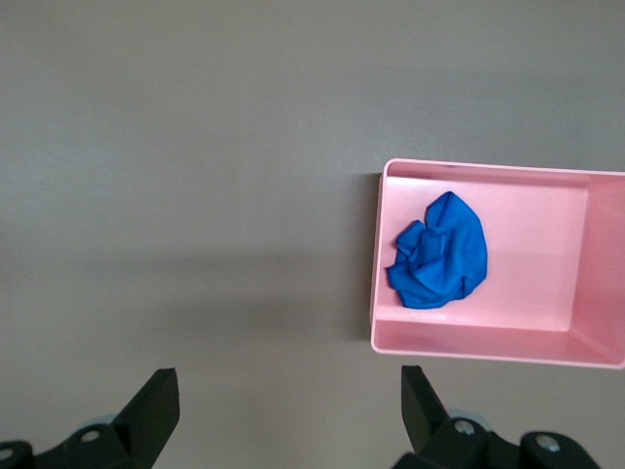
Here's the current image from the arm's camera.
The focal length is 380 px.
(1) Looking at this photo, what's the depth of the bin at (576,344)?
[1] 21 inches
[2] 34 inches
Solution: 1
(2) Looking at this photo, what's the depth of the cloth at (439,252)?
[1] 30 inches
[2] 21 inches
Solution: 2
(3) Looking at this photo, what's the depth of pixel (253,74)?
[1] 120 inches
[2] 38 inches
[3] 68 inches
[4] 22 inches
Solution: 4
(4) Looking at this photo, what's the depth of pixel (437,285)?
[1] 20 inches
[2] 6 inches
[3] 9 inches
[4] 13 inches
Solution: 1
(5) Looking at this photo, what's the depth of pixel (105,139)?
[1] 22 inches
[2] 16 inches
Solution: 1
